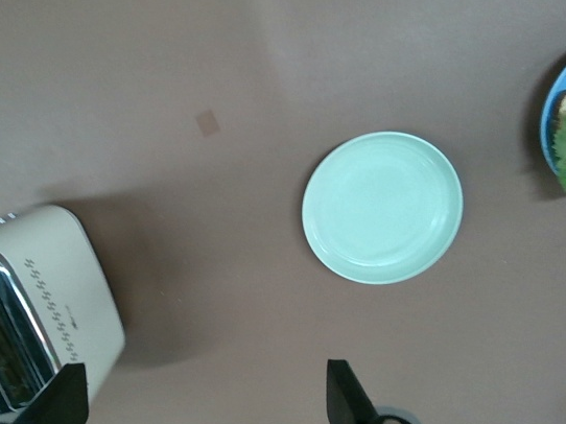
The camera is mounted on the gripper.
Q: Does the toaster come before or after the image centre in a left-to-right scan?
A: Before
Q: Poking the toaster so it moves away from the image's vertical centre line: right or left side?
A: Right
